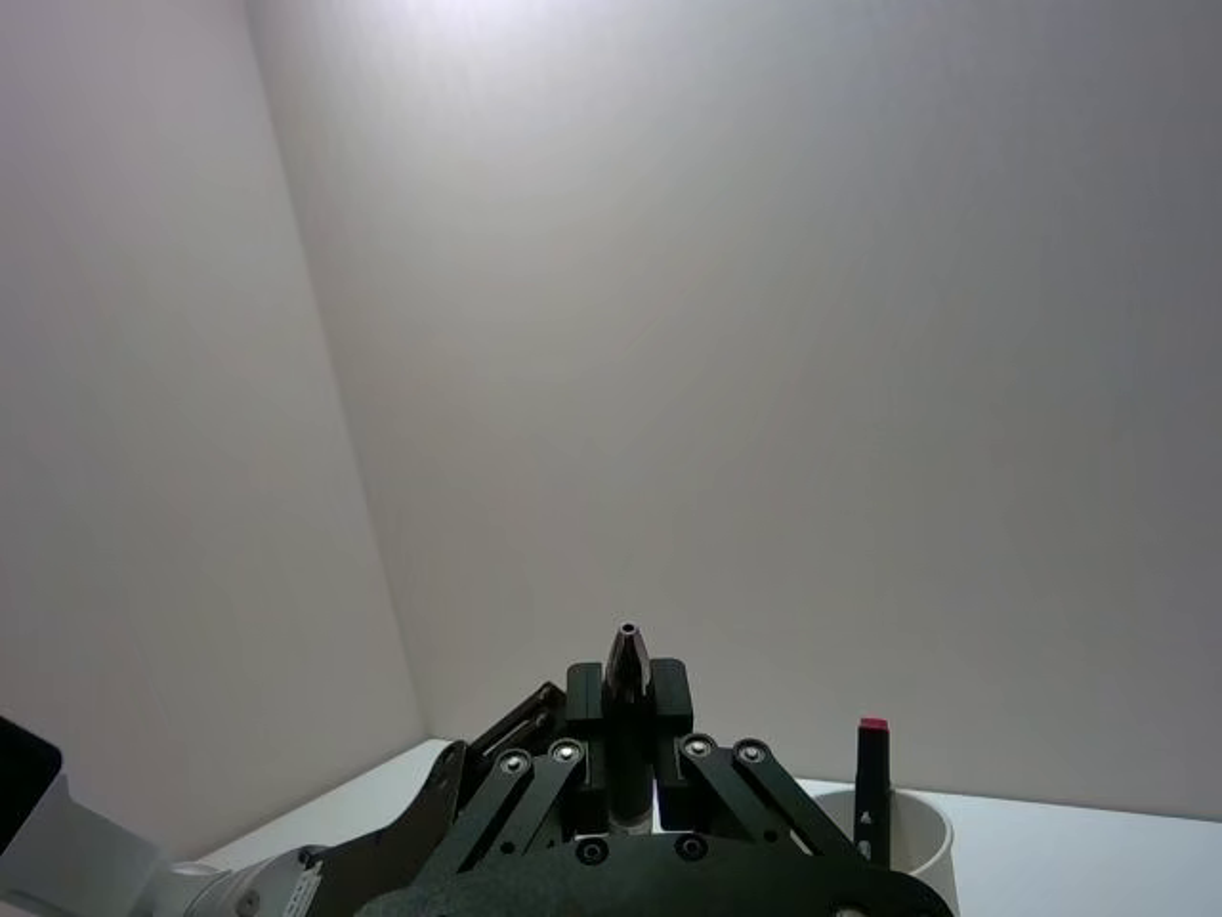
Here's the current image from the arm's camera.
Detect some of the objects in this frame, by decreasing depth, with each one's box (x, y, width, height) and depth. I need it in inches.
- black marker: [853, 718, 39, 149]; 14.4 in
- white cup: [815, 791, 144, 124]; 13.5 in

